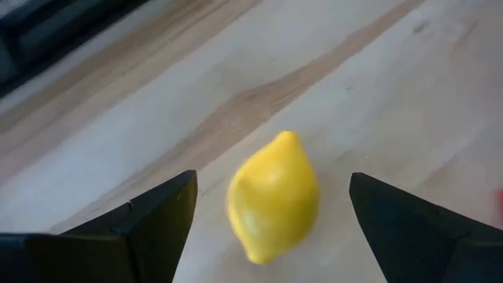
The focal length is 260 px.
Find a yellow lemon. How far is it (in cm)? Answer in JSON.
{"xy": [273, 193], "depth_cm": 11.2}
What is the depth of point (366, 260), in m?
0.151
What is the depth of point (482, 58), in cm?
16.5
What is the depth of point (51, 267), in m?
0.038
